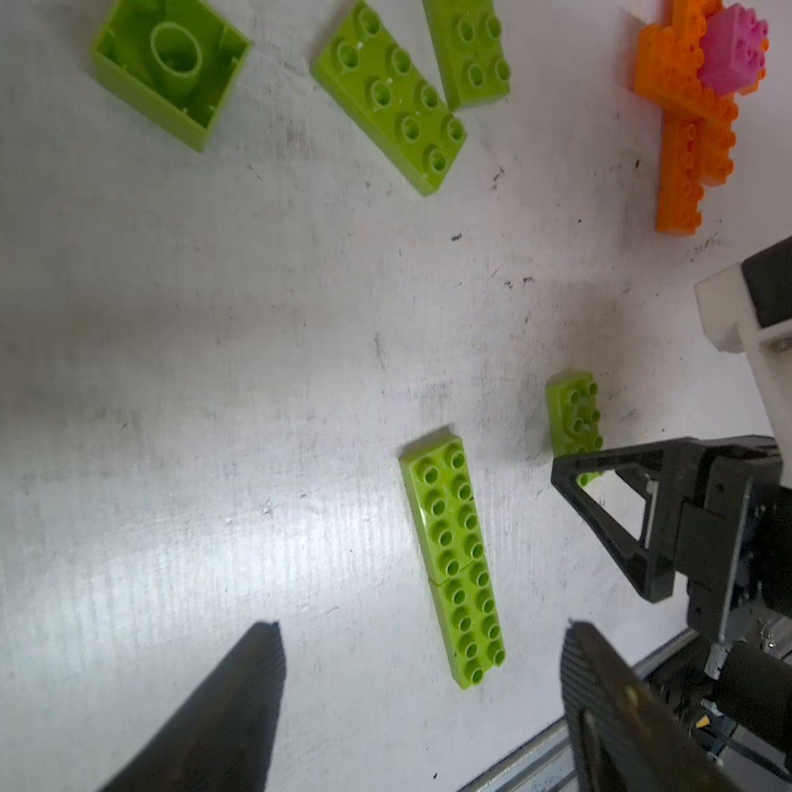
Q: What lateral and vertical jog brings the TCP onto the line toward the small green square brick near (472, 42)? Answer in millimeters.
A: right by 21 / up by 129
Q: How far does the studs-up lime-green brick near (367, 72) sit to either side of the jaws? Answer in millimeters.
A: left by 21
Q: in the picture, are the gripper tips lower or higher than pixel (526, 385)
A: lower
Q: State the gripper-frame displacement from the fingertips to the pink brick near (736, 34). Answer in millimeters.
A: right by 179 / up by 146 / forward by 249
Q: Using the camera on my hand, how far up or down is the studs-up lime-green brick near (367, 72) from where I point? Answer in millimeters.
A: up by 115
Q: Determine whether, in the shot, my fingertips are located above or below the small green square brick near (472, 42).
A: below
